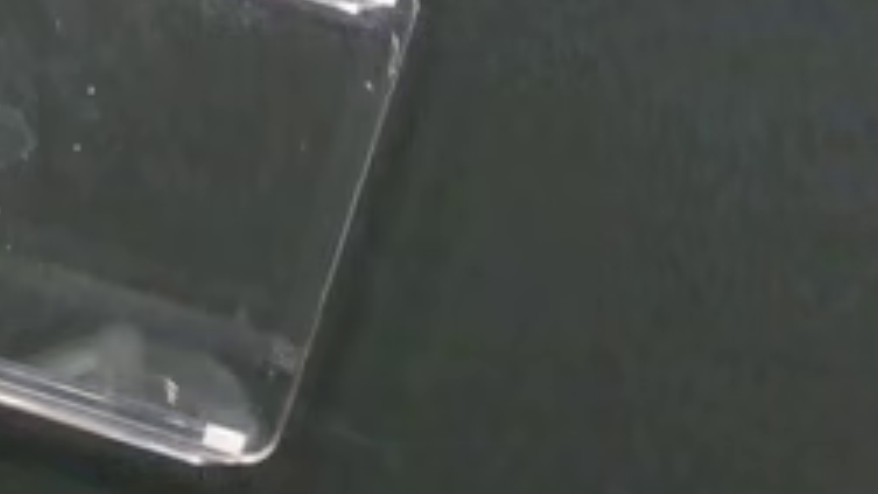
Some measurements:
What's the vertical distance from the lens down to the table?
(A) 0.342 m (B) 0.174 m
A
